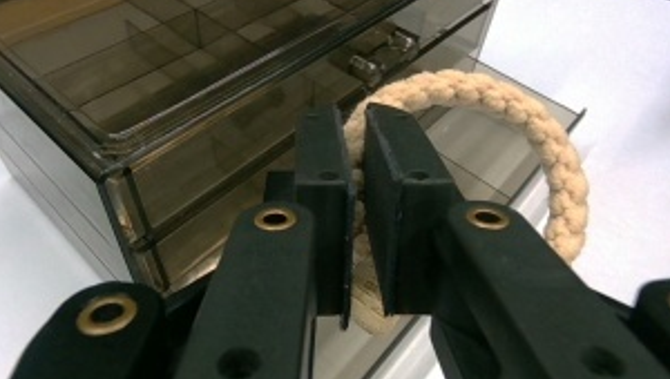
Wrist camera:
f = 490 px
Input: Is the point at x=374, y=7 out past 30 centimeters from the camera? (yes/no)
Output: No
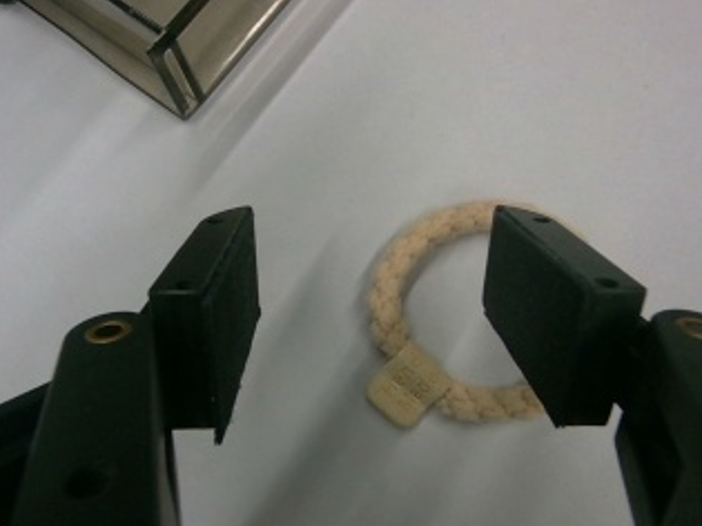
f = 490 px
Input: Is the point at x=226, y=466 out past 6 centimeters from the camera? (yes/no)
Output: Yes
